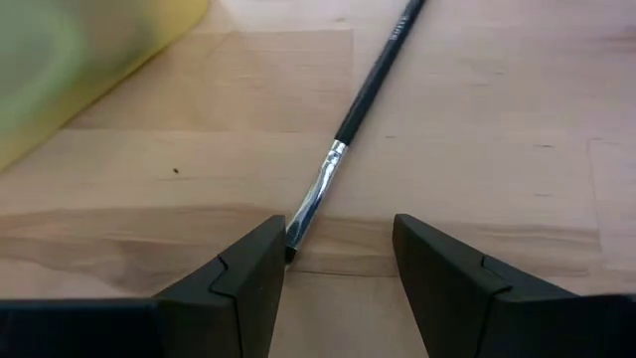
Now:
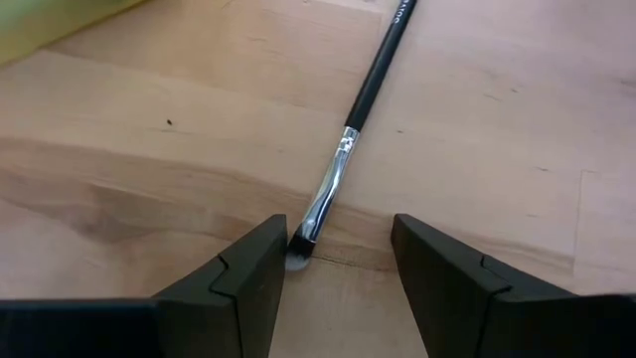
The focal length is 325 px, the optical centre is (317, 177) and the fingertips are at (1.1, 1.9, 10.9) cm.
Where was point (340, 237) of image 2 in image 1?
[349, 250]
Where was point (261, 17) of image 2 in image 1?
[244, 58]
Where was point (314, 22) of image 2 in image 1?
[292, 51]
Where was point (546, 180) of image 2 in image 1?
[549, 157]
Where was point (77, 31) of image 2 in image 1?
[86, 107]
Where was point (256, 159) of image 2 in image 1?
[257, 189]
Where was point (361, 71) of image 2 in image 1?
[342, 87]
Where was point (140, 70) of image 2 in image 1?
[143, 129]
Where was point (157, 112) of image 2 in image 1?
[162, 164]
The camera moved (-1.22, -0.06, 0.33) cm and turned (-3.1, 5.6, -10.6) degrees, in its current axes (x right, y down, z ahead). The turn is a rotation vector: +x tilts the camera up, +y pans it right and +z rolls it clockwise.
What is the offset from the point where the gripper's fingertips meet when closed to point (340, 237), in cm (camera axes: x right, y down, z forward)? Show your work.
In image 1: (349, 250)
Lens distortion: small
With the camera's turn undone = (349, 250) rotated by (3.1, -5.6, 10.6) degrees = (305, 233)
Shift in x = 305 − 340 = -35 px
Pixels from centre = 305 − 317 = -12 px
Depth = (focal length × move right − pixels from centre × move ahead) / shift = (325 × (-1.22) − (-12) × 0.33) / (-35) = (-396.5 − (-3.96)) / (-35) = -392.54 / (-35) = 11.2 cm
Right of the camera = (x − centre x) × depth / focal length = (340 − 317) × 11.2 / 325 = 0.8 cm
Down from the camera = (y − centre y) × depth / focal length = (237 − 177) × 11.2 / 325 = 2.1 cm
From the fingertips = (right, down, depth) − fingertips = (0.8, 2.1, 11.2) − (1.1, 1.9, 10.9) = (-0.3, 0.2, 0.3) cm
Is that point where the fingertips would close? yes
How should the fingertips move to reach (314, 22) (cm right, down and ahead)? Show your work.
In image 1: (292, 51)
Lens distortion: small
With the camera's turn undone = (292, 51) rotated by (3.1, -5.6, 10.6) degrees = (285, 24)
Shift in x = 285 − 314 = -29 px
Pixels from centre = 285 − 317 = -32 px
Depth = (focal length × move right − pixels from centre × move ahead) / shift = (325 × (-1.22) − (-32) × 0.33) / (-29) = (-396.5 − (-10.56)) / (-29) = -385.94 / (-29) = 13.3 cm
Right of the camera = (x − centre x) × depth / focal length = (314 − 317) × 13.3 / 325 = -0.1 cm
Down from the camera = (y − centre y) × depth / focal length = (22 − 177) × 13.3 / 325 = -6.3 cm
From the fingertips = (right, down, depth) − fingertips = (-0.1, -6.3, 13.3) − (1.1, 1.9, 10.9) = (-1.2, -8.2, 2.4) cm
Is that point where the fingertips would close? no
